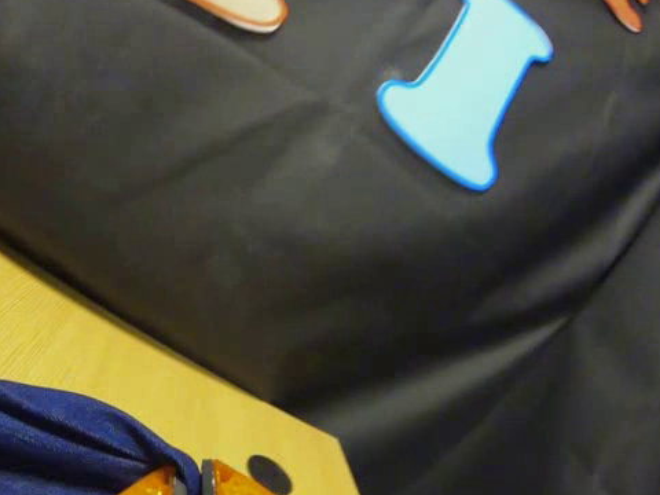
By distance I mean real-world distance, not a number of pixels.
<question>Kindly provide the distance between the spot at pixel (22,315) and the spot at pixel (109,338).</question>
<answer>91 mm</answer>
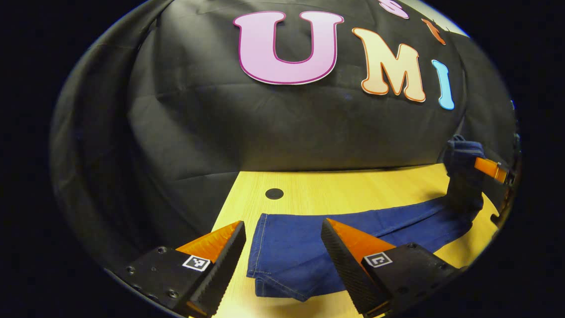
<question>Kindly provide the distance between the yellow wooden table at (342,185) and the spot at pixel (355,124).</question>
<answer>219 mm</answer>
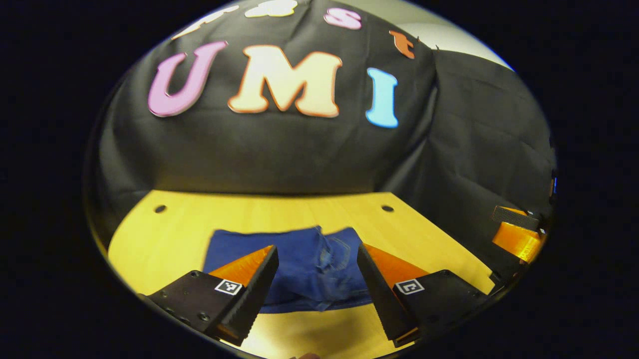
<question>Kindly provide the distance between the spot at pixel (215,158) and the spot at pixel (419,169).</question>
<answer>832 mm</answer>
